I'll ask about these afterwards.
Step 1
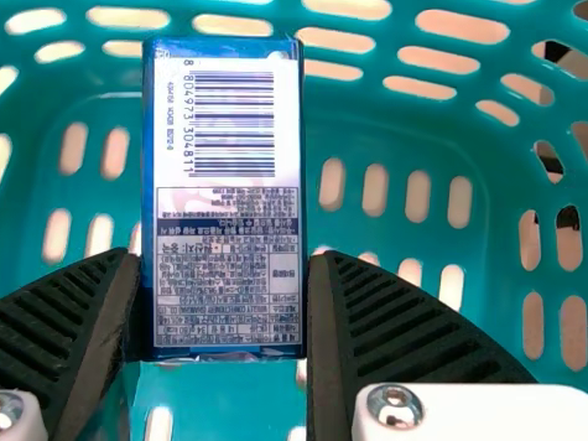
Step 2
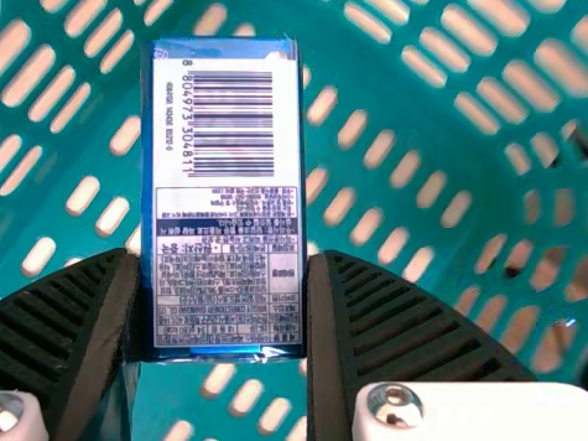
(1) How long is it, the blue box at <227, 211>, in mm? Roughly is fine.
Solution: ~77 mm.
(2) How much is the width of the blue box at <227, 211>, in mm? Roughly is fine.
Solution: ~39 mm.
